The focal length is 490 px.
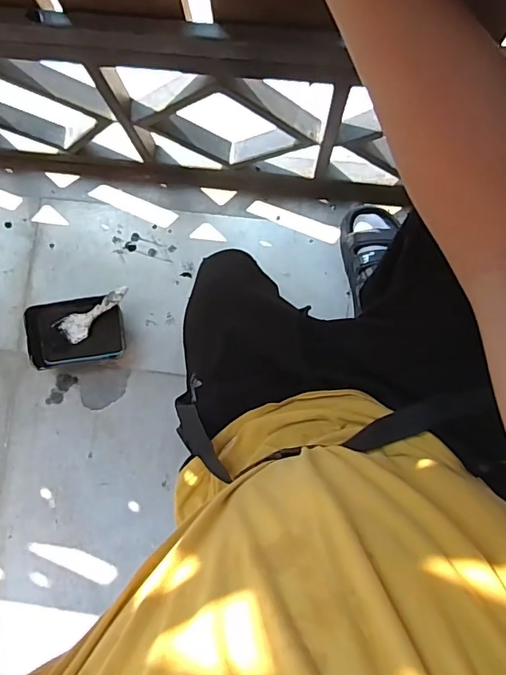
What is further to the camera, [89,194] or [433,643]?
[89,194]

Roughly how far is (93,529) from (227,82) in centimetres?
78.3

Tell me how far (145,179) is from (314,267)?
0.37m

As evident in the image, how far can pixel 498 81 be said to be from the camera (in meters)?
0.24

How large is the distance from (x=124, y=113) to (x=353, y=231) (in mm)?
426

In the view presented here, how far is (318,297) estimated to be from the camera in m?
0.91

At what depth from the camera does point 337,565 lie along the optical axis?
0.819 ft

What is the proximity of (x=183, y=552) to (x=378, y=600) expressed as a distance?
13.5 cm

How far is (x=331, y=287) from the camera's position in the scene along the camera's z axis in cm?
90.7

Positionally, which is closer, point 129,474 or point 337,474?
point 337,474

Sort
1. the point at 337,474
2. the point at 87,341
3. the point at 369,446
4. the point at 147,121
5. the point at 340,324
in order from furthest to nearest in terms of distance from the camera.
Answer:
the point at 87,341 → the point at 147,121 → the point at 340,324 → the point at 369,446 → the point at 337,474

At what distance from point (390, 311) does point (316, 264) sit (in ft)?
1.25

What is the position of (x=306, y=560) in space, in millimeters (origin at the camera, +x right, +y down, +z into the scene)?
(28, 118, 259)

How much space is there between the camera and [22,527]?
0.92m

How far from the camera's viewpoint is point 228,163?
852 mm

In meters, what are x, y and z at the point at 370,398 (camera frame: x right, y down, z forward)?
(0.121, 0.063, 0.510)

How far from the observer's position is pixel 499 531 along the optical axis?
0.879ft

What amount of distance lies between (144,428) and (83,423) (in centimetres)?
11.6

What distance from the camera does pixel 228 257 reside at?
30.97 inches

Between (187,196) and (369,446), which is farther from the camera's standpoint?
(187,196)

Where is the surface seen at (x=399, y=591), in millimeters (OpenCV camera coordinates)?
(67, 117, 227)

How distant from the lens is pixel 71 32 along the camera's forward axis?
54.3 cm

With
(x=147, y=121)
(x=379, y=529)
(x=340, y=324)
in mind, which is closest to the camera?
(x=379, y=529)
